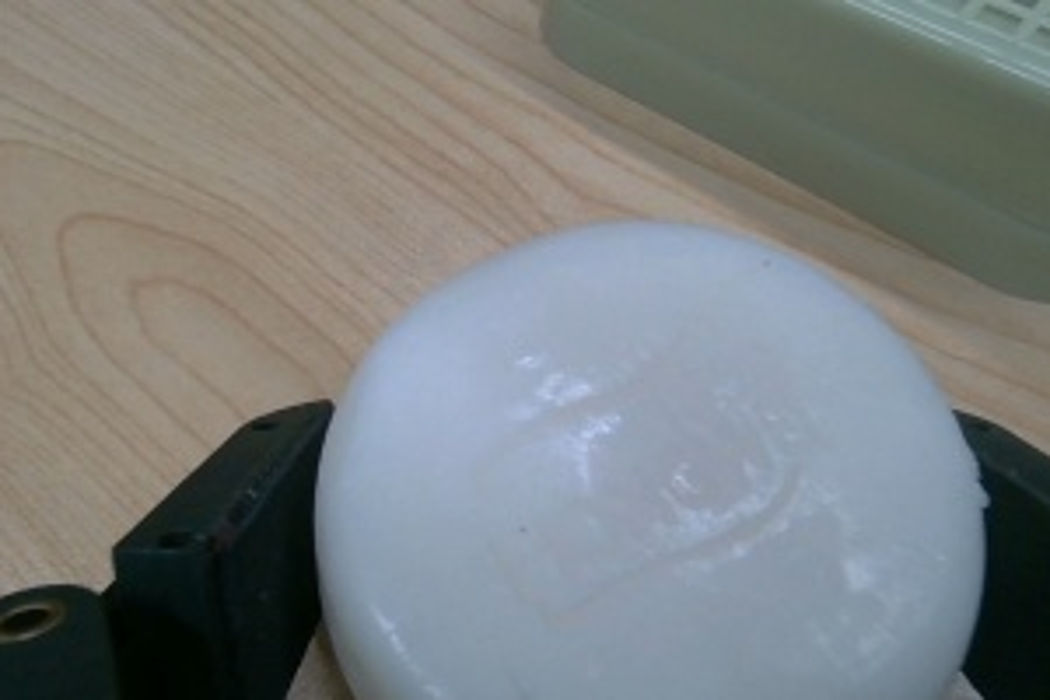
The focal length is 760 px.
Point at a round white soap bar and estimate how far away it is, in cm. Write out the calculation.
Location: (652, 498)
Edge pixels: (320, 530), (981, 530)
Apparent span = 981 − 320 = 661 px
Real span ≈ 6.0 cm
Distance from the camera = focal length × real span / apparent span = 760 × 6.0 / 661 = 6.9 cm
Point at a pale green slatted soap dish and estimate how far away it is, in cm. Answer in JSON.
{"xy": [1027, 131], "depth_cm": 10.4}
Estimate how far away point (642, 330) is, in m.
0.075
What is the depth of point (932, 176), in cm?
11.7
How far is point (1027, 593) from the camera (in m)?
0.071
